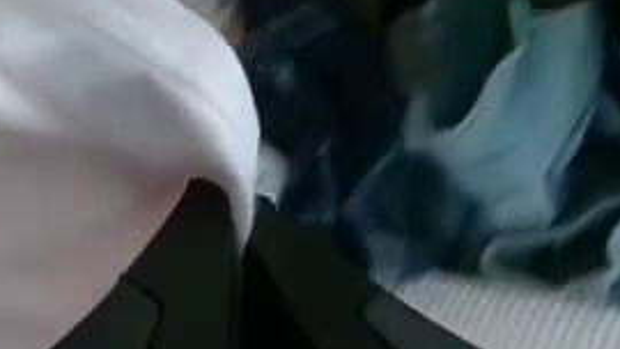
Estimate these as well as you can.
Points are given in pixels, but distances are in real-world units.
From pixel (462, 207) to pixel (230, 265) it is 23.2 cm.
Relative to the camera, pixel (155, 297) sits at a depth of 7.0 cm.
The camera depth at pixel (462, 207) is 30.5 cm.
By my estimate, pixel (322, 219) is 29.7 cm from the camera.
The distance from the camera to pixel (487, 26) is 27.5 cm.
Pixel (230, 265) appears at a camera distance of 8.2 cm.
